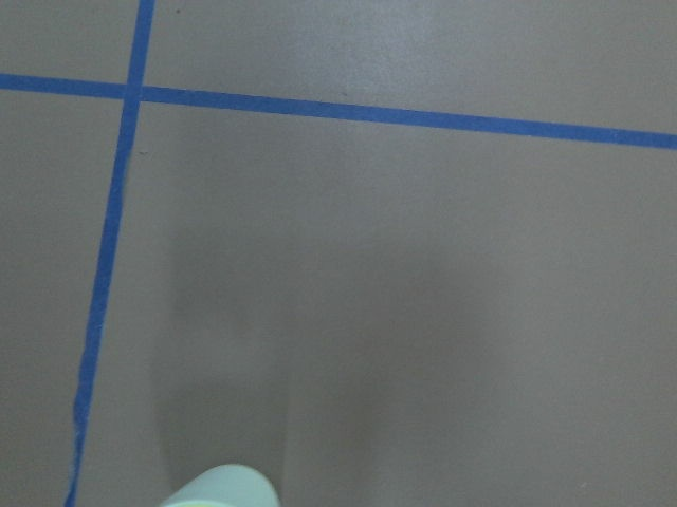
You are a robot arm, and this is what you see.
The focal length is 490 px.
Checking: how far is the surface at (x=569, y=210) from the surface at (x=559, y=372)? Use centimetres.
10.3 cm
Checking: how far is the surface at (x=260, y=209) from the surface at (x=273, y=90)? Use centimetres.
7.8 cm
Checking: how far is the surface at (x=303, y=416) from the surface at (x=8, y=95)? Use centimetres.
27.3 cm
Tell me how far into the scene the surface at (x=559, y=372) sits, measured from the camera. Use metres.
0.303 m
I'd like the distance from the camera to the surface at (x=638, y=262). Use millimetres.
312 mm
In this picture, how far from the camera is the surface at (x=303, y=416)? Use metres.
0.294 m
